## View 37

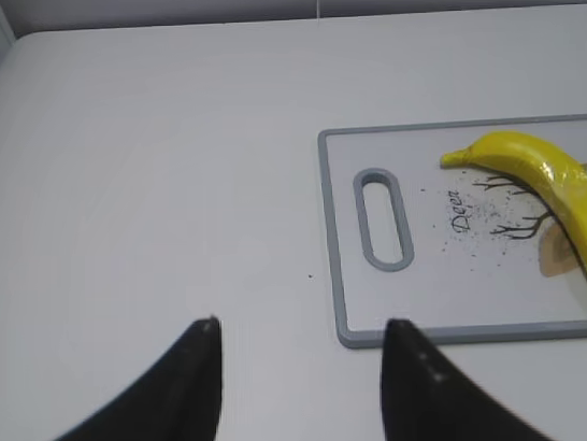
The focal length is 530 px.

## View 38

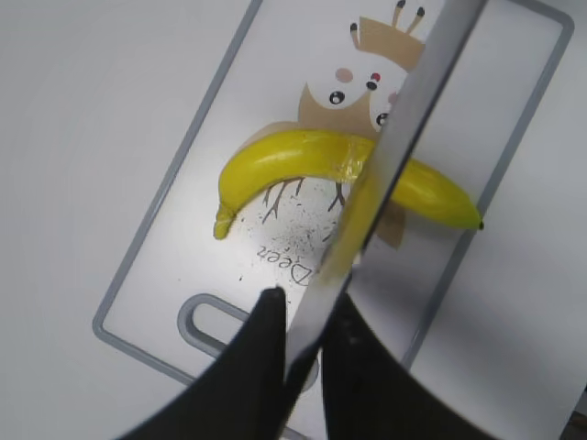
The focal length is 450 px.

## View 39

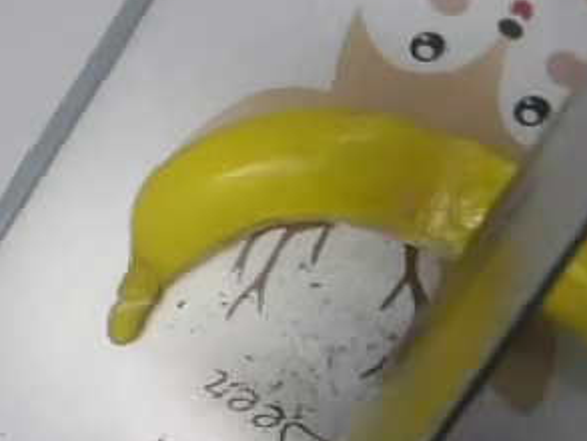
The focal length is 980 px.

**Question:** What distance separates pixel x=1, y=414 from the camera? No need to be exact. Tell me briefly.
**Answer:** Around 314 mm.

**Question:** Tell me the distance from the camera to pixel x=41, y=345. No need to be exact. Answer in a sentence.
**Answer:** It's about 315 mm away.

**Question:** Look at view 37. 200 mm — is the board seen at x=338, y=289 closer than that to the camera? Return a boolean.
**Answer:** False

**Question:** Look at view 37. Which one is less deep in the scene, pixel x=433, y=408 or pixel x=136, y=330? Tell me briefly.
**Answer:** Pixel x=433, y=408, by the look of it.

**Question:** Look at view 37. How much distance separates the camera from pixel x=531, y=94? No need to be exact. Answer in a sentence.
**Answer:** I'd say 545 mm.

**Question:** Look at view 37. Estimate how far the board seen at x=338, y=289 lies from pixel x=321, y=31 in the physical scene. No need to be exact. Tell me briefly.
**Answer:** Roughly 366 mm in a straight line.

